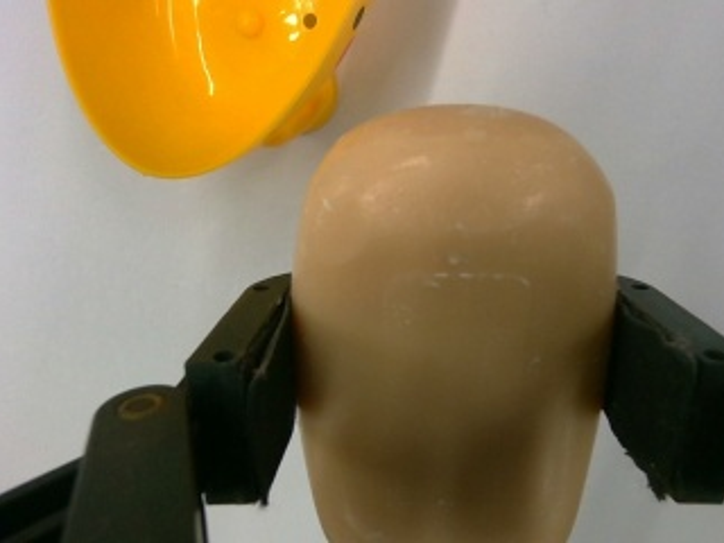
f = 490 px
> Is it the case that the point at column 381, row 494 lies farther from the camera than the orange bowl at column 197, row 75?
No.
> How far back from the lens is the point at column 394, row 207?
7.4 centimeters.
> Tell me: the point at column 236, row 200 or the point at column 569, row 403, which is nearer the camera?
The point at column 569, row 403.
